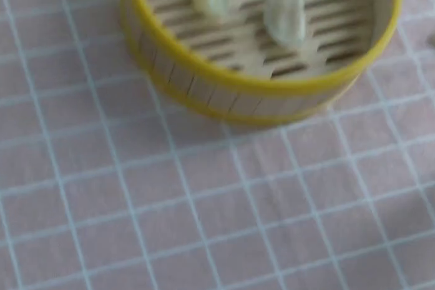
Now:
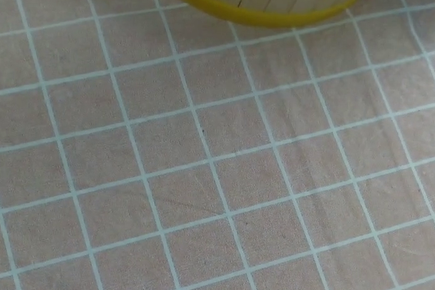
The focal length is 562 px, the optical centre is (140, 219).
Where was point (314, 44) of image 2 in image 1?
[298, 138]
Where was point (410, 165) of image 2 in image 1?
[386, 244]
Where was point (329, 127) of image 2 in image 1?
[312, 212]
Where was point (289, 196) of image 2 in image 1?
[276, 273]
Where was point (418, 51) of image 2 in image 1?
[394, 141]
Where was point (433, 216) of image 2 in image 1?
out of view
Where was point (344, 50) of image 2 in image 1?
[326, 141]
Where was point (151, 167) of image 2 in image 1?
[153, 248]
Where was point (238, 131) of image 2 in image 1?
[229, 215]
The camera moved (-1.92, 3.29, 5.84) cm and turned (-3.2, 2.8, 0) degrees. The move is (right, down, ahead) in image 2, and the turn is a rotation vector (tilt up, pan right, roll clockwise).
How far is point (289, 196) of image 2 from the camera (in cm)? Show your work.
Match in image 1: (276, 273)
Lens distortion: small
Corrected for the turn = (276, 273) rotated by (3.2, -2.8, 0) degrees = (247, 241)
Parallax in y = 241 - 196 = 45 px
Pixels from centre = 241 - 219 = 22 px
Depth = (focal length * move down - pixels from centre * move ahead) / parallax = (562 * 3.29 - 22 * 5.84) / 45 = (1848.98 - 128.48) / 45 = 1720.5 / 45 = 38.2 cm
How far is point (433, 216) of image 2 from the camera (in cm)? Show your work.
Match in image 1: out of view, so can't triangulate
Depth by eye ≈ 39.8 cm
